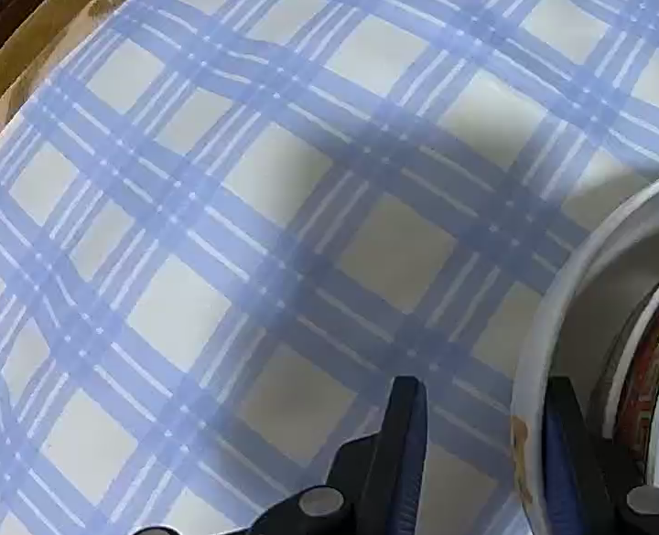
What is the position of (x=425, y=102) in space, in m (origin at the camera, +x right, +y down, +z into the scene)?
(0.032, -0.057, 0.188)

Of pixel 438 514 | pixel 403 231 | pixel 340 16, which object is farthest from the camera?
pixel 340 16

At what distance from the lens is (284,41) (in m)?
0.212

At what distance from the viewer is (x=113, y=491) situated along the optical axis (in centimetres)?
17.1

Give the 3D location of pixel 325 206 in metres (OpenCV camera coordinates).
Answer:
(-0.002, -0.020, 0.185)

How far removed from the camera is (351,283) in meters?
0.176

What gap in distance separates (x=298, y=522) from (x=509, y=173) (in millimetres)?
137

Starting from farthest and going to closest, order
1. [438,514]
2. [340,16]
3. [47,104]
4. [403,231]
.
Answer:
[47,104], [340,16], [403,231], [438,514]

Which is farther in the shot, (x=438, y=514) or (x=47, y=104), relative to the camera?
(x=47, y=104)

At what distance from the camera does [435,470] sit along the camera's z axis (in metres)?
0.156

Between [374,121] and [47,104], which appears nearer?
[374,121]

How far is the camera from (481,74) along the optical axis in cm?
18.8

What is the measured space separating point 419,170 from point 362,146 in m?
0.021

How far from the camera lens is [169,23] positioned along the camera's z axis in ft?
0.763

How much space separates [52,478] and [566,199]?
203mm

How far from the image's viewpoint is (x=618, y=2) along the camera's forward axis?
19.4cm

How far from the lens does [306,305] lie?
0.177 meters

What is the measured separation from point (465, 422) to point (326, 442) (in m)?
0.042

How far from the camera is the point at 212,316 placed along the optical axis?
0.183m

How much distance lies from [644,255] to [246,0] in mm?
192

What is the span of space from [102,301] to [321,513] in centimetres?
14.2

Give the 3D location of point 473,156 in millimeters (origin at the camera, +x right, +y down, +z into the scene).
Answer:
(47, -37, 180)

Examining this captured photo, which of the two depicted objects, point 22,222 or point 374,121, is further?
point 22,222
